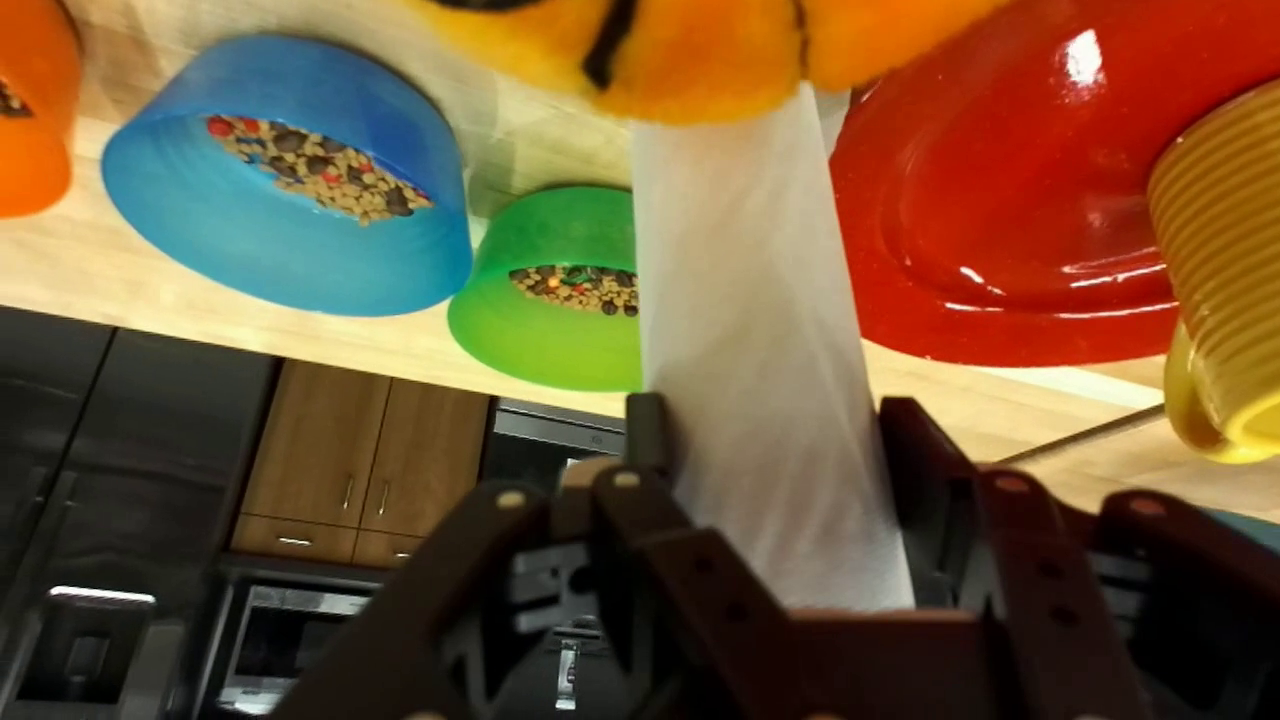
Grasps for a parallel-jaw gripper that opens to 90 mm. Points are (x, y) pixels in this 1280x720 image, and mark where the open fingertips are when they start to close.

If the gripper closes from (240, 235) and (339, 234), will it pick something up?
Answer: No

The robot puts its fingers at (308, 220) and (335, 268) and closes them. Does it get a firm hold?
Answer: Yes

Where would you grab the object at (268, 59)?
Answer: [[108, 75], [193, 118]]

